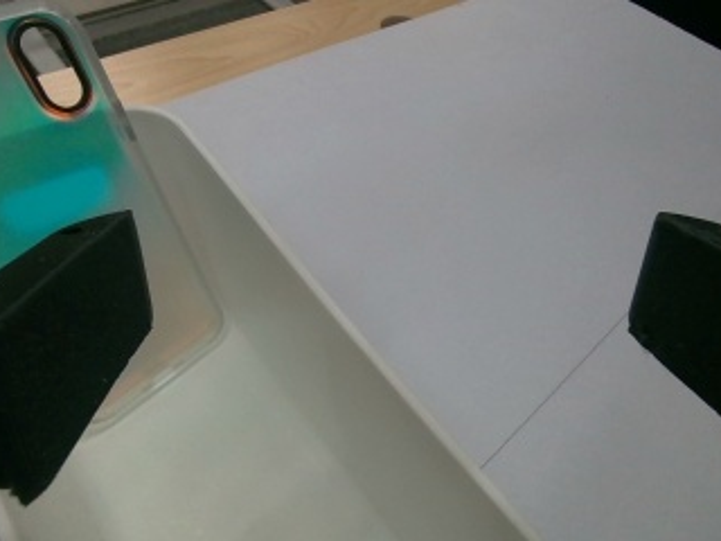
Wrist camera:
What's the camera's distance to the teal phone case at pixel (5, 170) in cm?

16.2 centimeters

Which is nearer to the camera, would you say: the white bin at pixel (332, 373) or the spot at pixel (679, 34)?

The white bin at pixel (332, 373)

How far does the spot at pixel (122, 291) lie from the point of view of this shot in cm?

8.0 centimeters

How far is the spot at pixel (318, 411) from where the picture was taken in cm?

20.4 centimeters

